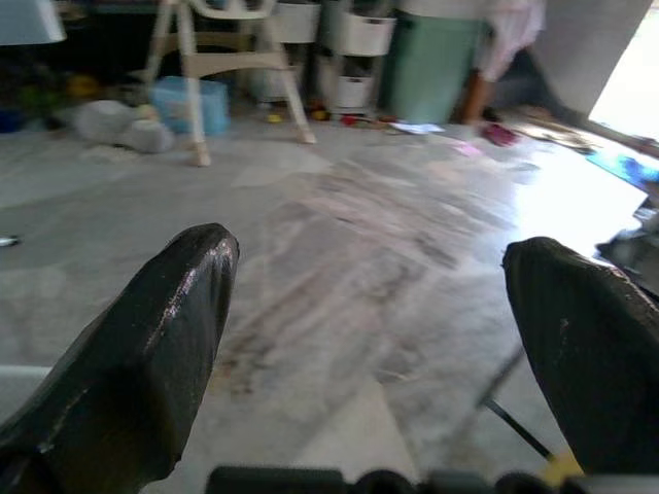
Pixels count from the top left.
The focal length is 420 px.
### For this image, is the camera closer to the point at (160, 339) or not, when compared with the point at (348, 313)?
1: Yes
2: No
1: Yes

### For this image, is the camera closer to the point at (614, 239) or not, when compared with the point at (391, 427)?
1: No
2: Yes
1: No

### For this image, is the camera closer to the point at (357, 342) or not, when compared with the point at (348, 431)?
1: Yes
2: No
2: No

### How far away does the point at (345, 378) sit from the point where this was shot?
1: 0.628 m
2: 0.907 m
2: 0.907 m

### Estimate how far the point at (160, 339) lies from the point at (348, 431) in the physical scene.
1: 0.247 m
2: 0.841 m
3: 0.455 m
4: 1.553 m
2: 0.841 m

### If you stretched a string from the point at (348, 313) straight to the point at (391, 427), how long would it be?
1: 0.300 m
2: 0.177 m
1: 0.300 m

